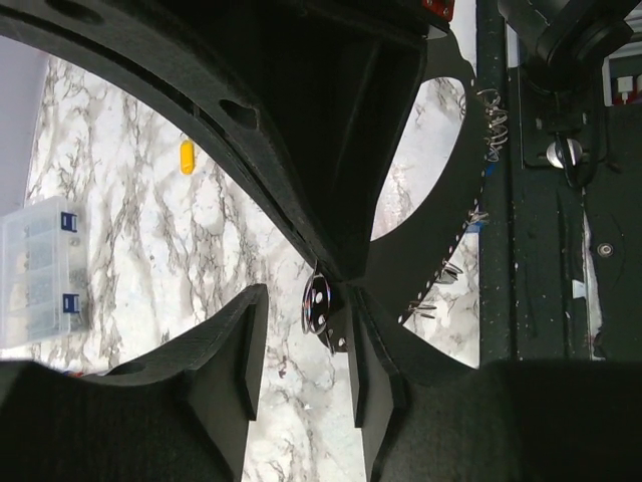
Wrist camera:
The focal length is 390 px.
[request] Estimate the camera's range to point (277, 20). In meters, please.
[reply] about 0.087m
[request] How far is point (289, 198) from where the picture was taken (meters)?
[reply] about 0.110m
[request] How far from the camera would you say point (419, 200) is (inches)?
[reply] about 16.5in
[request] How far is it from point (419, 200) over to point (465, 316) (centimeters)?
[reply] about 12.9cm
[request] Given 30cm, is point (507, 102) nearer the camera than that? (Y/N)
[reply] N
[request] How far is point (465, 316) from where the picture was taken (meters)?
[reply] about 0.386m
